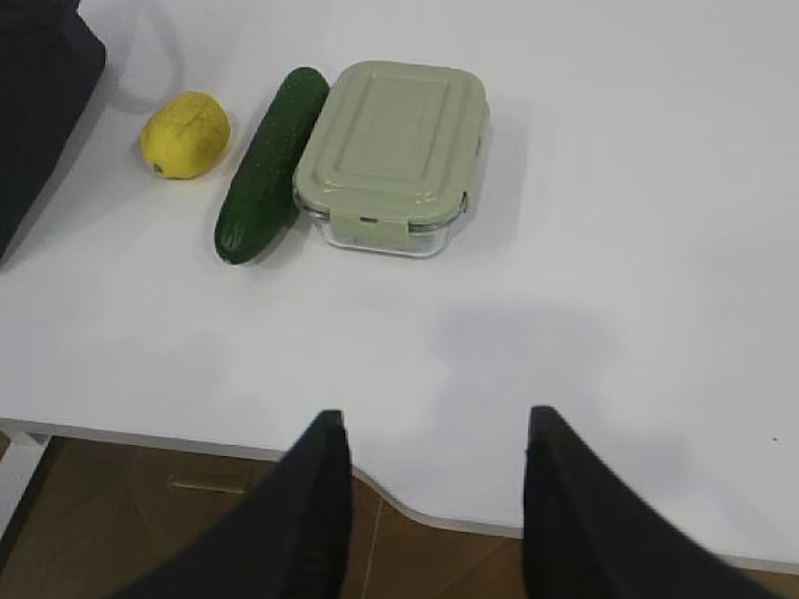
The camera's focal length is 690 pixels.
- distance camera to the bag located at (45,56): 0.455 metres
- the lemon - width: 0.064 metres
